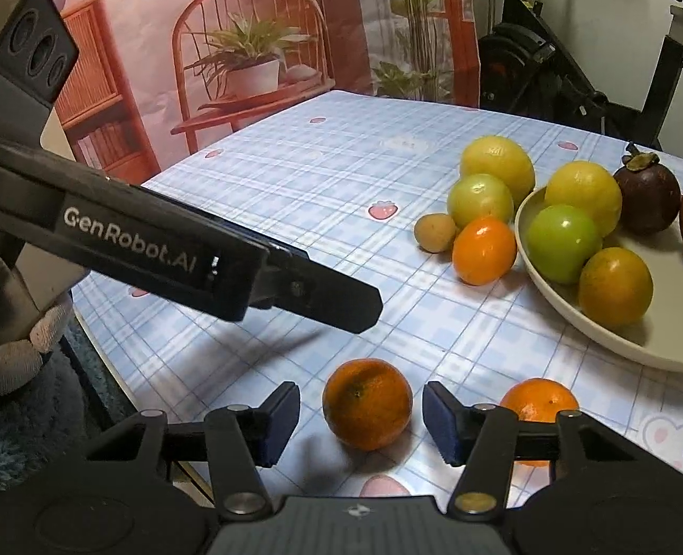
Which of these is closer to the viewer: pixel <592, 347> or pixel <338, 255>?
Answer:
pixel <592, 347>
Let me check the distance from pixel <472, 310> to the lemon @ <584, 192>. I need it in centimeters.
Answer:
10.4 cm
How far back from the lens is the mangosteen? I need it in centimeters.
Answer:
20.6 cm
How much distance separates the camera from the green fruit @ <563, 241>? I need it in centimeters.
Answer:
19.0 cm
